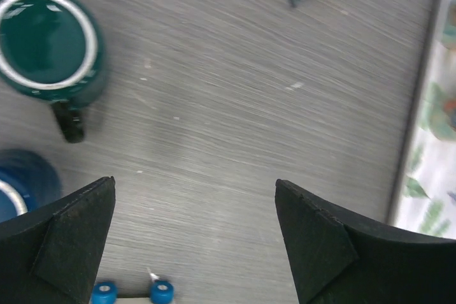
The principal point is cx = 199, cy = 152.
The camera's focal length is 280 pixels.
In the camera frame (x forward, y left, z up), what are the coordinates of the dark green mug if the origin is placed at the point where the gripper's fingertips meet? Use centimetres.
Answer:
4.7, 11.0, 10.1
